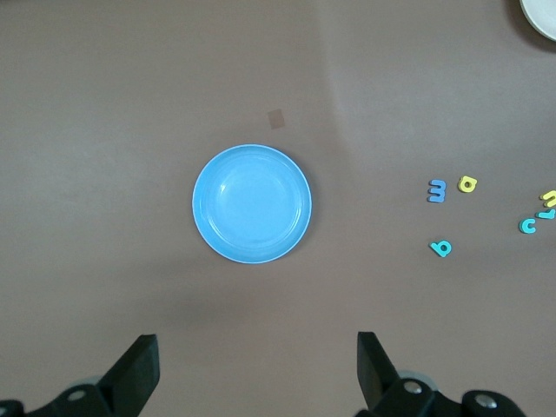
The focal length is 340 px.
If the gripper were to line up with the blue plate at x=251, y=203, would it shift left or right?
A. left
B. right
A.
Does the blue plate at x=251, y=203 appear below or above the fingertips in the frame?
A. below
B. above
B.
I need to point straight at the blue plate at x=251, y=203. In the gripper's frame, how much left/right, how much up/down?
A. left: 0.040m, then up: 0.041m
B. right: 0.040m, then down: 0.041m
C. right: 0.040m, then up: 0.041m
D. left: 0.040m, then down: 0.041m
A.
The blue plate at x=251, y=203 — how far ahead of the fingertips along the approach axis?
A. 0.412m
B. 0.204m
A.
